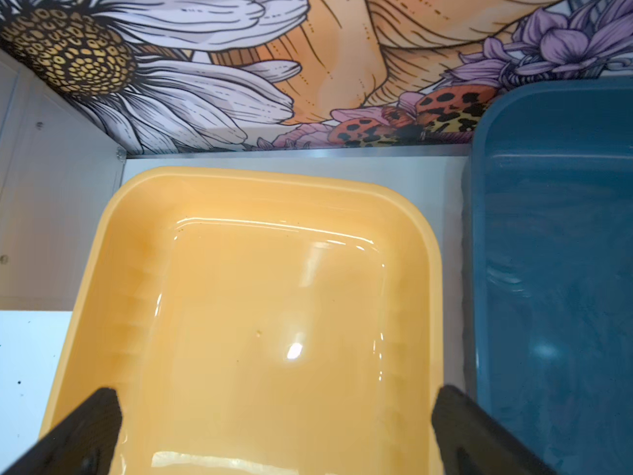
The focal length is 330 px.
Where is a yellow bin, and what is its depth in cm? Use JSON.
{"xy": [260, 280], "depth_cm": 28.7}
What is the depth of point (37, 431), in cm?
29.0
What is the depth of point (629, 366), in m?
0.232
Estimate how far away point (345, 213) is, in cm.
25.7
